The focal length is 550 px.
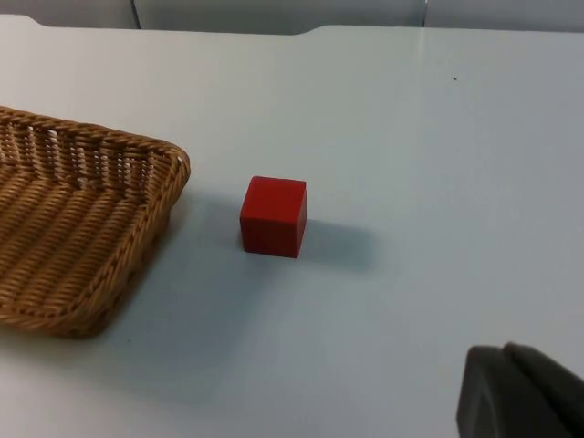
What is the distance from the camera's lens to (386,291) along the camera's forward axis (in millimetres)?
471

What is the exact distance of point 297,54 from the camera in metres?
0.71

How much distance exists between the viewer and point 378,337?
1.453 feet

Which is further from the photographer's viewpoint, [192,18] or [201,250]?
[192,18]

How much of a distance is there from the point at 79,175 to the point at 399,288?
31.9cm

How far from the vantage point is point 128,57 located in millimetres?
708

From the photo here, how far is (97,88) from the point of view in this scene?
665 mm

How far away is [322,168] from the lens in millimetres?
570

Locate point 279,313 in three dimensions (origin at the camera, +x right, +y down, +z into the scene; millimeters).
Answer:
(-9, 65, 458)

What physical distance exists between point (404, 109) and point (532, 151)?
143 millimetres

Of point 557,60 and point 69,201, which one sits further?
point 557,60

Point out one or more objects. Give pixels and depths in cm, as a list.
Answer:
- cube [272, 216]: 46.0 cm

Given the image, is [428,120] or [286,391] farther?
[428,120]

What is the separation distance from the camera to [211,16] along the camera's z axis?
0.79 m

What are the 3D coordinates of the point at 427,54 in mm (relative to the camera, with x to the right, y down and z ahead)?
(170, -226, 700)

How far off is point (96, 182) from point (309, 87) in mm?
274

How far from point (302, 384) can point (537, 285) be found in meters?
0.22

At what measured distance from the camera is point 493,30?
73.5 cm
